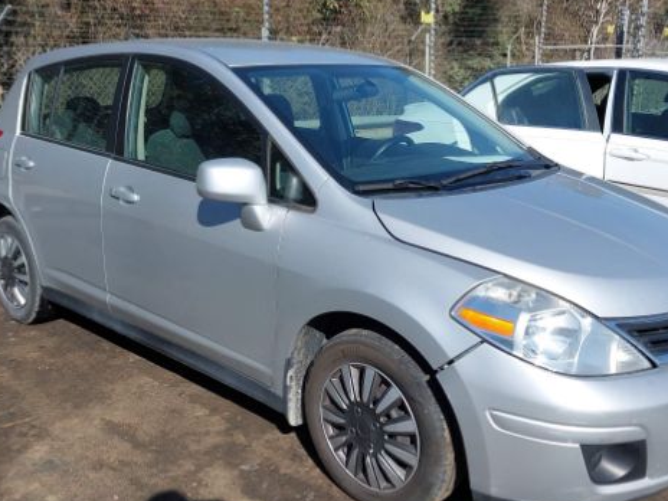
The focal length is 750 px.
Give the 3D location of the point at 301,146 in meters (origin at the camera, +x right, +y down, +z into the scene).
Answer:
(-0.13, -0.41, 2.94)

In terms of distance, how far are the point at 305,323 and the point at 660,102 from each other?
356cm

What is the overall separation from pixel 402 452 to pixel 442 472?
173 millimetres

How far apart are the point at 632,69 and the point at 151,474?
166 inches

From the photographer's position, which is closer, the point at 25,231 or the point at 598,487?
the point at 598,487

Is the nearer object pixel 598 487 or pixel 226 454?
pixel 598 487

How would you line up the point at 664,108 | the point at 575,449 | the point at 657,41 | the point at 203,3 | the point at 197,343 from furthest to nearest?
the point at 657,41, the point at 203,3, the point at 664,108, the point at 197,343, the point at 575,449

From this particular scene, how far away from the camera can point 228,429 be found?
135 inches

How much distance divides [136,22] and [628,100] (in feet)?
20.6

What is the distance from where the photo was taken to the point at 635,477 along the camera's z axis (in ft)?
7.84

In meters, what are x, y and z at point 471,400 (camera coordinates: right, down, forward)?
(0.44, 0.48, 2.38)

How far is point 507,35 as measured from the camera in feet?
49.9

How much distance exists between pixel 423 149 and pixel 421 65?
31.9ft

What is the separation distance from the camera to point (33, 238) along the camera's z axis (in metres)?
4.26

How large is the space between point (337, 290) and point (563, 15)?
612 inches

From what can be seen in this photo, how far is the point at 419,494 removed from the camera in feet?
8.58

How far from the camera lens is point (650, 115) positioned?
5184mm

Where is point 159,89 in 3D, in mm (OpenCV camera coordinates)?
(-832, -764, 3580)

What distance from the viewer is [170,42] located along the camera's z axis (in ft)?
12.3

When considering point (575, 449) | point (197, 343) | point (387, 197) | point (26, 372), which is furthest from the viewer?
point (26, 372)

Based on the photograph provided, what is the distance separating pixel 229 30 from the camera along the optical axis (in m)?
9.88

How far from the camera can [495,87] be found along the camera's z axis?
20.3 ft
